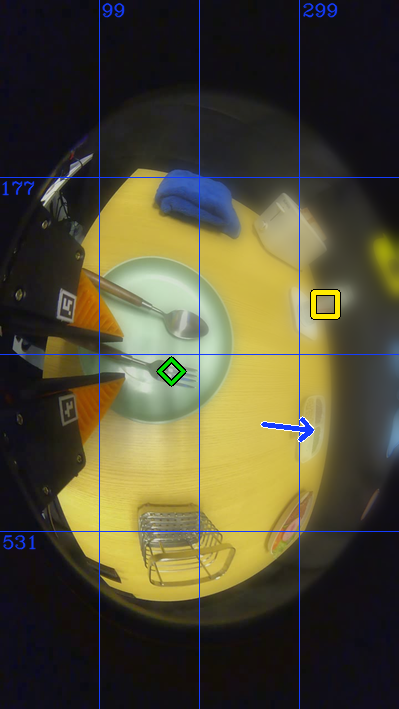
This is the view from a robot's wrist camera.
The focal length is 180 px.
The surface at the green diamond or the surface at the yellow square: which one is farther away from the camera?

surface at the yellow square

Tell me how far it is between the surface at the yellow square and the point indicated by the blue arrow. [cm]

29.2

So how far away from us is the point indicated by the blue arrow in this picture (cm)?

31.5

